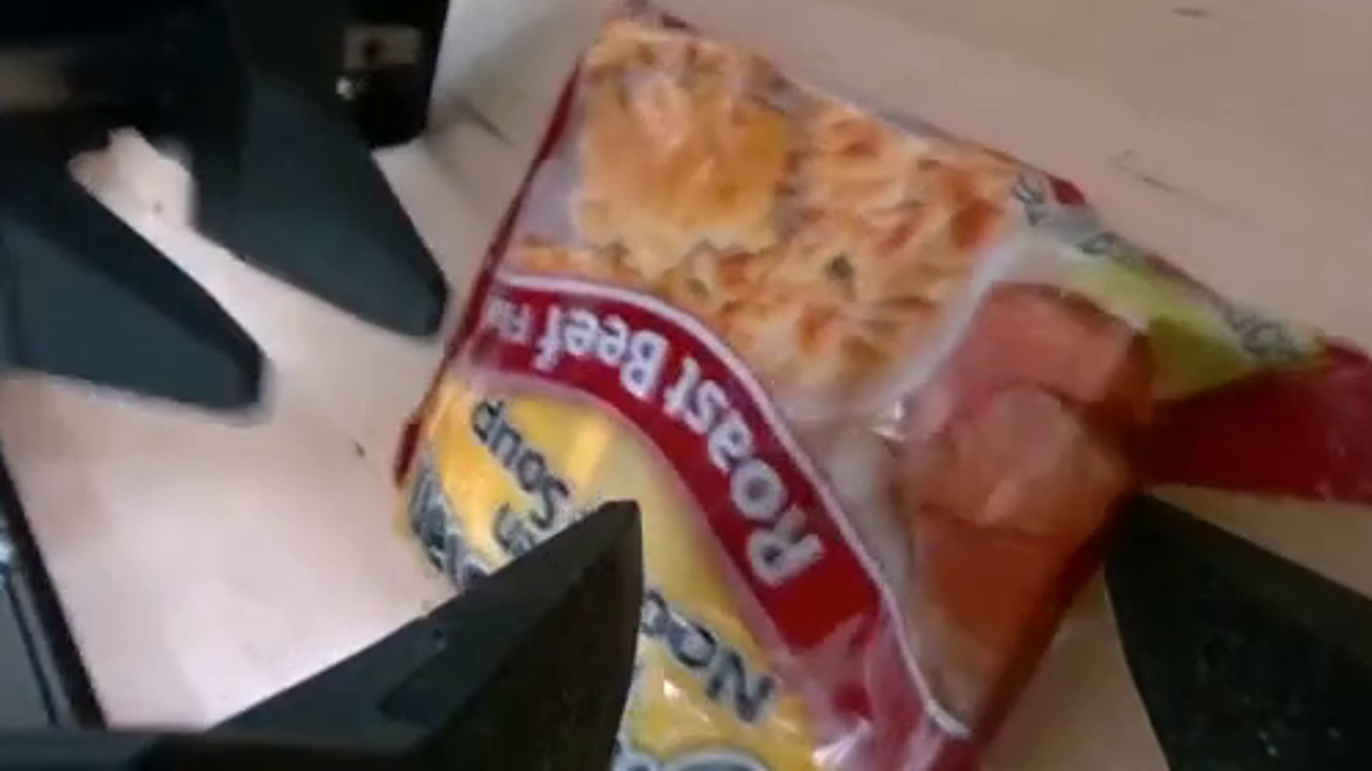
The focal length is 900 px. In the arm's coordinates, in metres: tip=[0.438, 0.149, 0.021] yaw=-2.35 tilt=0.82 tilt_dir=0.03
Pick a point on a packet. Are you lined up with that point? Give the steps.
Packet: pixel (816, 337)
Where the gripper would land if lowered straight down: (883, 546)
Gap right in the image ≈ -0.005 m
Gap up in the image ≈ 0.025 m
Image right, in the arm's axes = (cos(yaw), sin(yaw)) = (cos(-2.35), sin(-2.35)) = (-0.703, -0.711)
Image up, in the arm's axes = (-sin(yaw), cos(yaw)) = (0.711, -0.703)
Move = gap right × image right + gap up × image up = -0.005 × (-0.703, -0.711) + 0.025 × (0.711, -0.703) = (0.021, -0.014) m
Goal = tip + move = (0.438, 0.149) + (0.021, -0.014) = (0.459, 0.135) m
Length of the move = √(0.021² + (-0.014)²) = 0.025 m
Lined up (within 0.02 m)? 0.025 ≥ 0.02, so no
